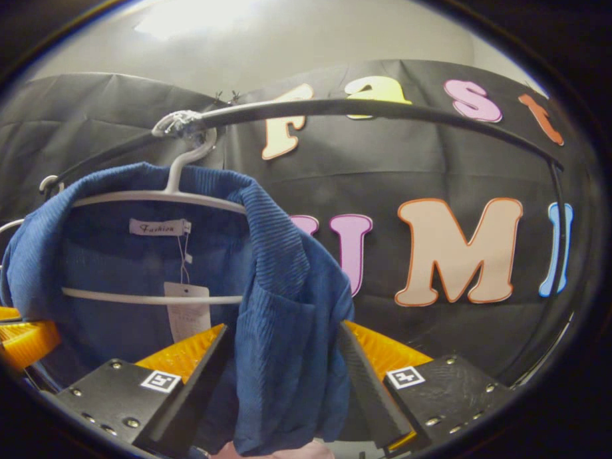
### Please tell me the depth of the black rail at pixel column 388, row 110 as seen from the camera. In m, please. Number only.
0.136

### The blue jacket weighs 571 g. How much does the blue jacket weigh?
The blue jacket weighs 571 g.

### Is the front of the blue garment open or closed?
Open

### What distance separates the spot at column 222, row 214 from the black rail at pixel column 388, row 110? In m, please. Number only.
0.169

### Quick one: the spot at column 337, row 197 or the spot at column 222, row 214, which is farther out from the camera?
spot at column 337, row 197

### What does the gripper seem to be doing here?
It seems to be handling a blue jacket on a hanger at a clothes rail.

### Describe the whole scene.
A blue corduroy jacket on a white hanger is in front of a gripper with black and orange jaws. A black rail curves across the view, and behind it a dark sheet is decorated with large colourful letters. The picture has a rounded, wide-angle look with dark corners.

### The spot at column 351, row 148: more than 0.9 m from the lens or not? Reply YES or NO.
NO

